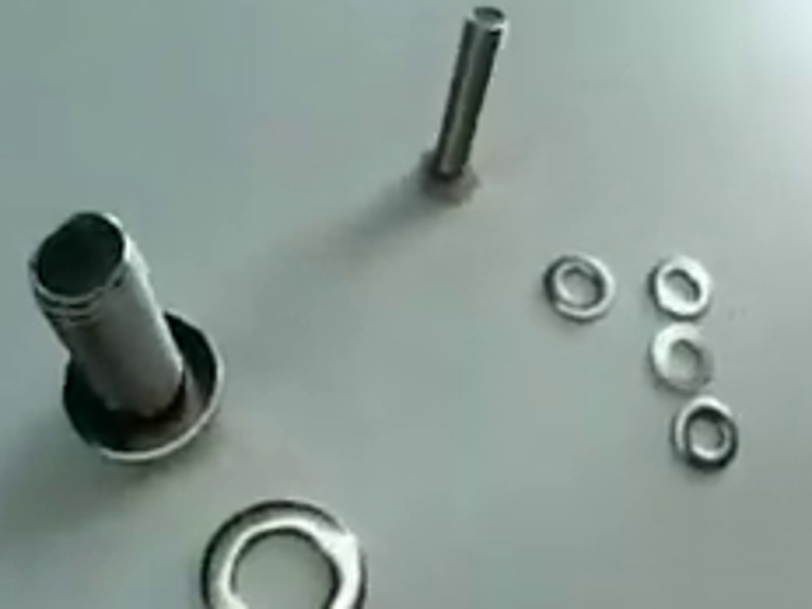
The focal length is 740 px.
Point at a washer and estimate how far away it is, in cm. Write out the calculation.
Position in the image: (281, 519)
Edges: (201, 581), (365, 581)
Span in the image = 365 − 201 = 164 px
Physical span ≈ 3.6 cm
Distance = focal length × physical span / span in the image = 740 × 3.6 / 164 = 16.2 cm
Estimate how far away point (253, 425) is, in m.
0.173
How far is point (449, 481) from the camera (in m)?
0.169
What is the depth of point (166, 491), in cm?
16.4
